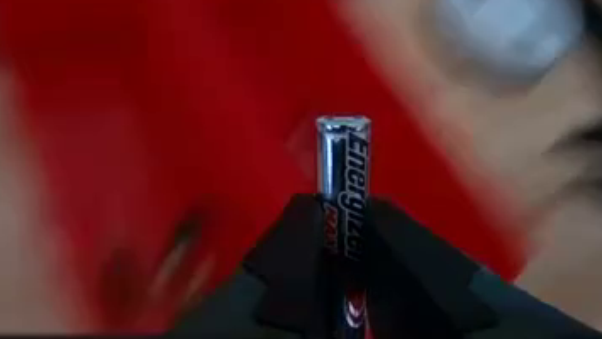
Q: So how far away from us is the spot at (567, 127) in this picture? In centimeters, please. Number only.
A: 47.8
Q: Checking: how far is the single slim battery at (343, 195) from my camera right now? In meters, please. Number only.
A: 0.096
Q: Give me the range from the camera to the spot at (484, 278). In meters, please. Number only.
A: 0.072
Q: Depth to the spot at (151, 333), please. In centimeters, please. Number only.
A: 30.3
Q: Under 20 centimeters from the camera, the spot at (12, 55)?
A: Nope
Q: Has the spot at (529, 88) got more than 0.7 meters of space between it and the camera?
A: Nope
